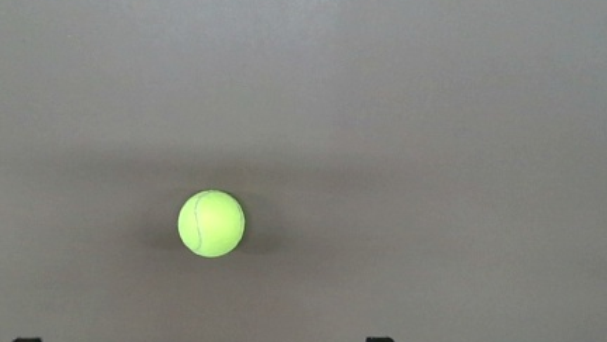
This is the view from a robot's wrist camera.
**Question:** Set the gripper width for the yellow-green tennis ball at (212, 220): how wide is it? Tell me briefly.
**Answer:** The yellow-green tennis ball at (212, 220) has a width of 2.4 inches.

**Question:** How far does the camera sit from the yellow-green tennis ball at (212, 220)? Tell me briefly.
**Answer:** In camera coordinates, the yellow-green tennis ball at (212, 220) has a depth of 19.6 inches.

